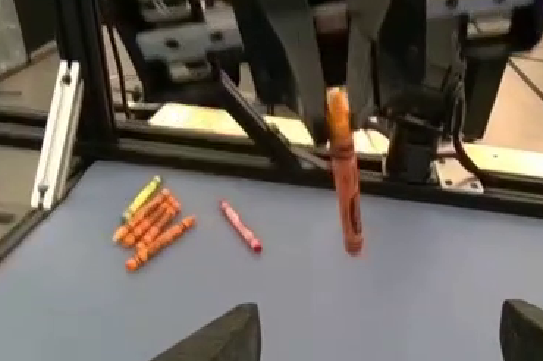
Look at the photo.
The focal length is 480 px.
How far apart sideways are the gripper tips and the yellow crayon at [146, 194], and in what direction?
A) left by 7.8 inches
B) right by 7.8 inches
A

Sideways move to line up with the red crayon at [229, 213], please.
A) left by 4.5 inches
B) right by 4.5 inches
A

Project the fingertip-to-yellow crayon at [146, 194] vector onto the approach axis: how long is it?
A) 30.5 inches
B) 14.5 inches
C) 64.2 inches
B

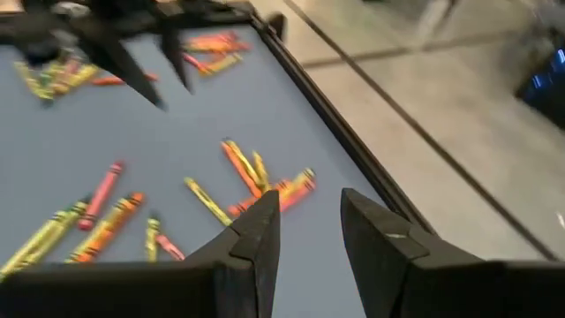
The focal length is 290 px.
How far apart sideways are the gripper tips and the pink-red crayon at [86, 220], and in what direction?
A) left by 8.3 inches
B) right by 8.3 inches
A

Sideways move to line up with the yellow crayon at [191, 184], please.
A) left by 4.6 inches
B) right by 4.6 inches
A

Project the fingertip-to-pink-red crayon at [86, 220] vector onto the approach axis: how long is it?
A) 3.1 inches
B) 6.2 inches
B

